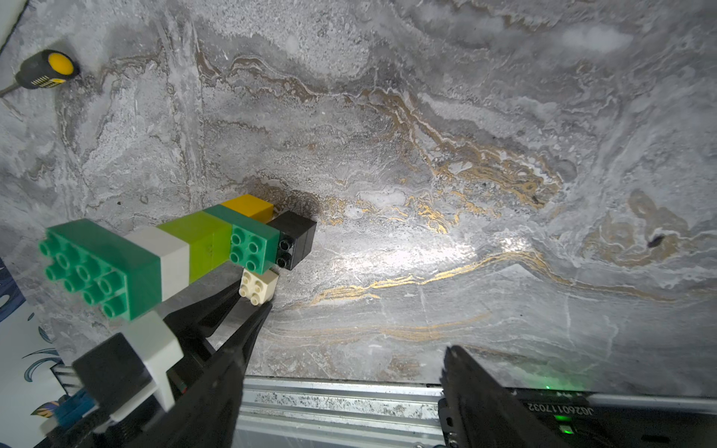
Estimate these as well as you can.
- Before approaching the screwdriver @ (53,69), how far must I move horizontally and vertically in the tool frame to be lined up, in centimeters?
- It's 30.8 centimeters to the left and 10.2 centimeters up in the gripper's frame.
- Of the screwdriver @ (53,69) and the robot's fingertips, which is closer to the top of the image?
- The screwdriver @ (53,69) is closer to the top edge than the robot's fingertips.
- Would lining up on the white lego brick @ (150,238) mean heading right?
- No.
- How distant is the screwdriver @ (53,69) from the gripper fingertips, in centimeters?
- Close to 39.9 centimeters.
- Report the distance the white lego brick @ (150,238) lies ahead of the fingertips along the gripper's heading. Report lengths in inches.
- Still 2.9 inches.
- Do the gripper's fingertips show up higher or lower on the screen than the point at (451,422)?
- In the image, the gripper's fingertips appear higher than the point at (451,422).
